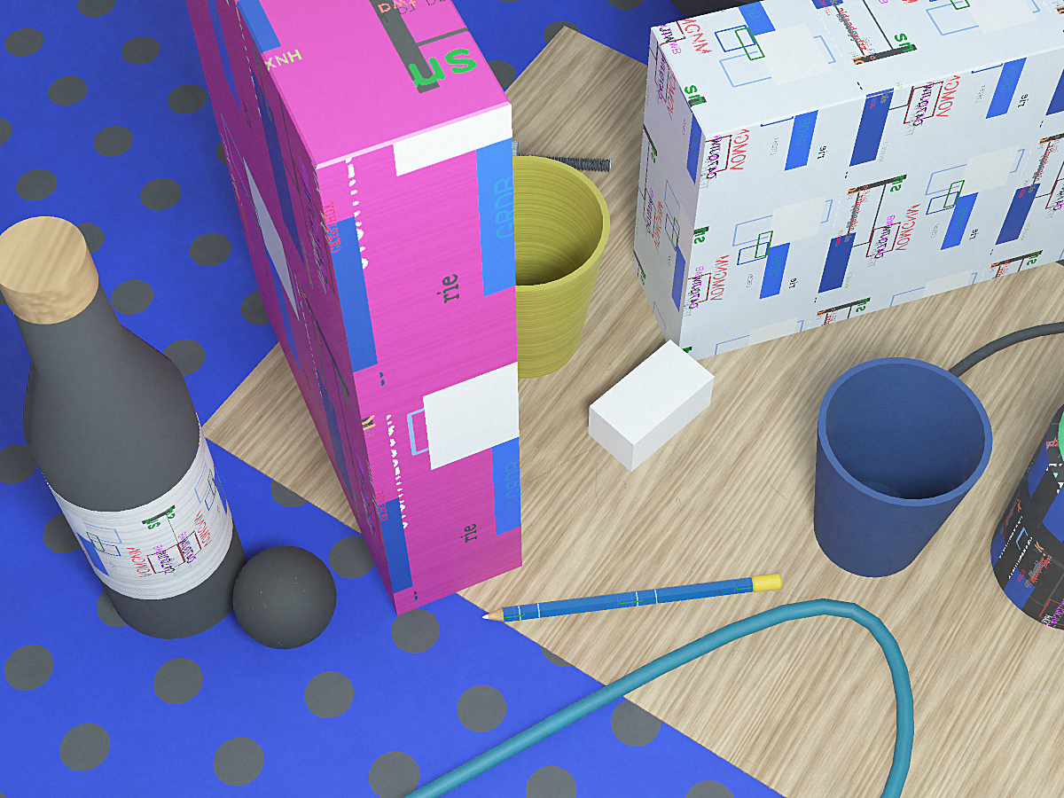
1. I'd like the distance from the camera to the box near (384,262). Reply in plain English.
Close to 0.490 m.
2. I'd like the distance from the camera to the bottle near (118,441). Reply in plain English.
Close to 0.564 m.
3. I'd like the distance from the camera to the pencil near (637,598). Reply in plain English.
Close to 0.690 m.
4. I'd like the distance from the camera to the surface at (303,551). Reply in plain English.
Close to 0.673 m.
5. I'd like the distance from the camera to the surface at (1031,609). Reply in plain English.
Close to 0.680 m.
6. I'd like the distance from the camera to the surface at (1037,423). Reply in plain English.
Close to 0.742 m.
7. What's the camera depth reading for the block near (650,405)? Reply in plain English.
The depth is 0.720 m.
